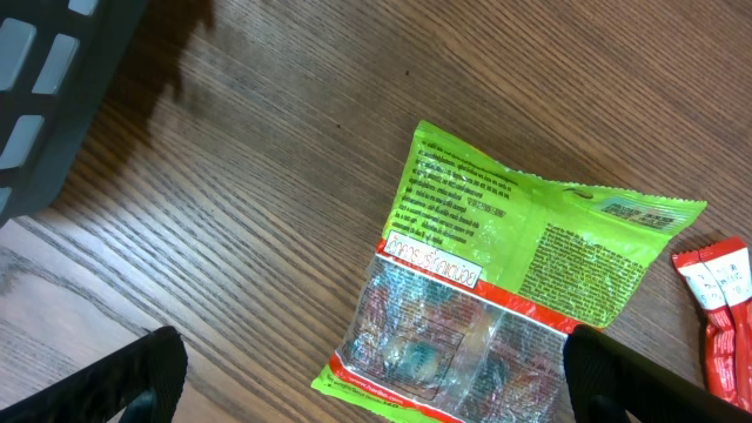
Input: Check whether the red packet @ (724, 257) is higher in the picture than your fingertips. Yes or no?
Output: yes
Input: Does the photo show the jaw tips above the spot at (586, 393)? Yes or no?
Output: yes
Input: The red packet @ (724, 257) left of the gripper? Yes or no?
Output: no
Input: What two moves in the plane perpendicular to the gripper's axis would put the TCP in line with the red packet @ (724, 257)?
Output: right by 18.7 cm, then down by 3.9 cm
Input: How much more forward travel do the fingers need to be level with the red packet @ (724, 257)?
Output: 10.1 cm
